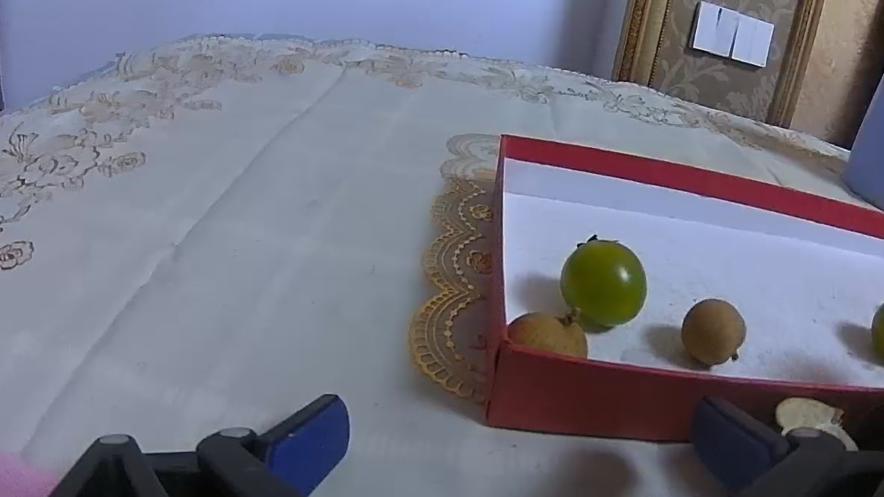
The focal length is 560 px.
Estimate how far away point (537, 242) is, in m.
0.279
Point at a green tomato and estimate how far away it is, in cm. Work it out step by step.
Position in the image: (602, 283)
Opposite edges: (571, 254), (639, 310)
Span in the image = sqrt((639 - 571)^2 + (310 - 254)^2) = 88 px
Physical span: about 3.5 cm
Depth = focal length * physical span / span in the image = 560 * 3.5 / 88 = 22.3 cm
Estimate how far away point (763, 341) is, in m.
0.239
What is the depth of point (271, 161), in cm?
31.4
